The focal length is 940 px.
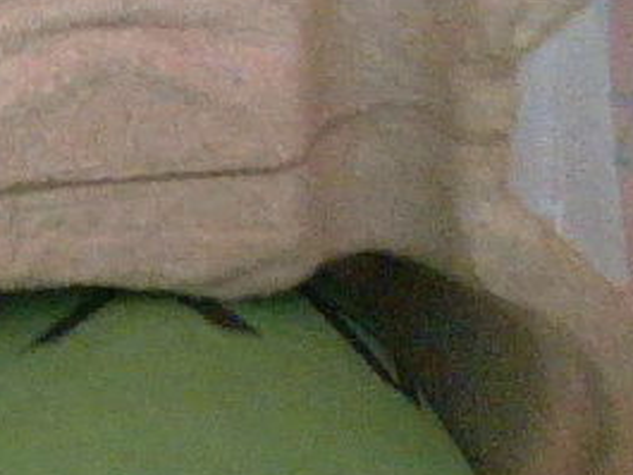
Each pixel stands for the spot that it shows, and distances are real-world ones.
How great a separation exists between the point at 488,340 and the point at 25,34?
6.0cm

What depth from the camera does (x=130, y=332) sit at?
0.278 ft

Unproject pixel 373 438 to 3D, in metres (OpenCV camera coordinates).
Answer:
(0.004, 0.017, 0.080)

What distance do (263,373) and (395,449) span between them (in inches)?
0.49

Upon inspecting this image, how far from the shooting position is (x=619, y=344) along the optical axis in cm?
10.1

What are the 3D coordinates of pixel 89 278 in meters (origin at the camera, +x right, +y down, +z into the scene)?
(-0.022, 0.004, 0.090)

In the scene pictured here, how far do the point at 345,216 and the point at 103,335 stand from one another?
26mm

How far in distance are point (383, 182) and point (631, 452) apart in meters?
0.042

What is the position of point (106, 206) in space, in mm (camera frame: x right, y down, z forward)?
(-20, -3, 87)

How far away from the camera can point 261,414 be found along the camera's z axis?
0.076 m

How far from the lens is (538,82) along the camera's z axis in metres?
0.135

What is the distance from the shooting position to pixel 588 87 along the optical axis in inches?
5.39

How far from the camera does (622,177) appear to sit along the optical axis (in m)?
0.144

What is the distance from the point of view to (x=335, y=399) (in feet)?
0.272

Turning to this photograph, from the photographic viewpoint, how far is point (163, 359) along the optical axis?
0.081 meters

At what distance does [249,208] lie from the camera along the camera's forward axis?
0.089 meters
